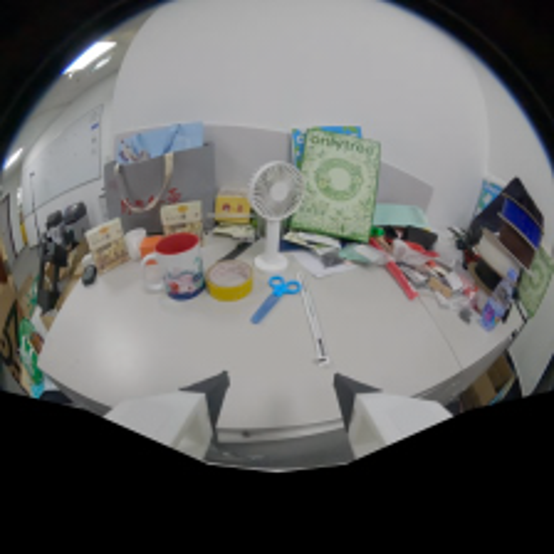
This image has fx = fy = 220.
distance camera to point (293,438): 205 mm
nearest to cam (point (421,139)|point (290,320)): Point (290,320)
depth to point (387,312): 355 mm
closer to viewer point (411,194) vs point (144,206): Point (144,206)
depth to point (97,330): 270 mm
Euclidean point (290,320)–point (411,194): 690 mm
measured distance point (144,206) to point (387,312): 592 mm
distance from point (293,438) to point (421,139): 929 mm
